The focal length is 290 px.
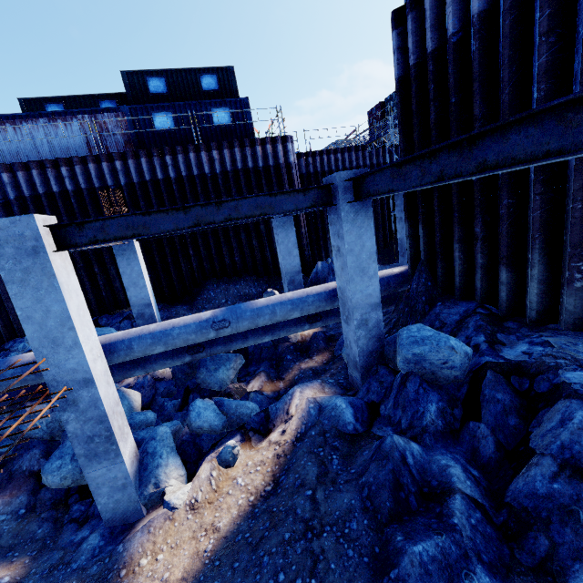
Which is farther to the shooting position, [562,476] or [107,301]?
[107,301]

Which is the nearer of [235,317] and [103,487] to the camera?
[103,487]

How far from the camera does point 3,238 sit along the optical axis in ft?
12.6

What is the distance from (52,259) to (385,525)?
5.37 metres

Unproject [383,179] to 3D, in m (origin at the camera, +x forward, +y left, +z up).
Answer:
(4.16, -1.31, 1.59)

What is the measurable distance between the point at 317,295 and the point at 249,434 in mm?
3522

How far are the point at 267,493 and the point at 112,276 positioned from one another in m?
11.9

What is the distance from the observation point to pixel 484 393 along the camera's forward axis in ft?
12.6

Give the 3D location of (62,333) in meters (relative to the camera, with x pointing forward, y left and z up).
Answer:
(4.22, 3.32, -0.61)

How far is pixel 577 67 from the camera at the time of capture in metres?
3.61

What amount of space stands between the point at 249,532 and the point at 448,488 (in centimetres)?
255

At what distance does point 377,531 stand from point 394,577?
0.55 m

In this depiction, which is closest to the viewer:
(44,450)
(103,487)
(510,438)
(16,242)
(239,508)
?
(510,438)

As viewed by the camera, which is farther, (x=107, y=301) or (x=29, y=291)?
(x=107, y=301)

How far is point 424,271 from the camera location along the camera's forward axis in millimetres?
6707

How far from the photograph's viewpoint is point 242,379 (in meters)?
8.45

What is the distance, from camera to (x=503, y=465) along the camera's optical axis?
11.4ft

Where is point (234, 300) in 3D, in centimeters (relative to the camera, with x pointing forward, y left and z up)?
(1355, 265, -40)

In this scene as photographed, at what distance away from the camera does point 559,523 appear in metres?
2.60

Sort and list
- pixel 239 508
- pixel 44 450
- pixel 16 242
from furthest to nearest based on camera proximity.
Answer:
pixel 44 450 > pixel 239 508 > pixel 16 242

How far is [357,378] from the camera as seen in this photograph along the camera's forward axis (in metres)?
5.99

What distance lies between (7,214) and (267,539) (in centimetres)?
1481

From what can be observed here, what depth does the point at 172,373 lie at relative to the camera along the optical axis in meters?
8.47
